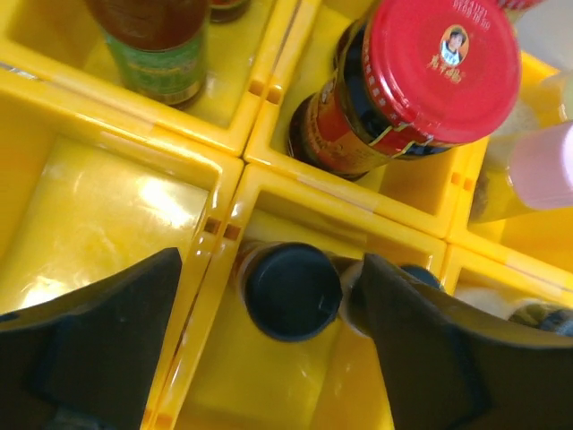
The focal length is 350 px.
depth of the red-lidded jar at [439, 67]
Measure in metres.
The camera is 0.13 m from the red-lidded jar at [439, 67].

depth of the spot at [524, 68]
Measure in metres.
The camera is 0.26 m from the spot at [524, 68].

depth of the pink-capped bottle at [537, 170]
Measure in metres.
The camera is 0.19 m from the pink-capped bottle at [537, 170].

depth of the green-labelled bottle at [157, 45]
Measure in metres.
The camera is 0.15 m from the green-labelled bottle at [157, 45].

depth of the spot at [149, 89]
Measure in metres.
The camera is 0.19 m from the spot at [149, 89].

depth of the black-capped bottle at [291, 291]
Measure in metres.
The camera is 0.14 m from the black-capped bottle at [291, 291].

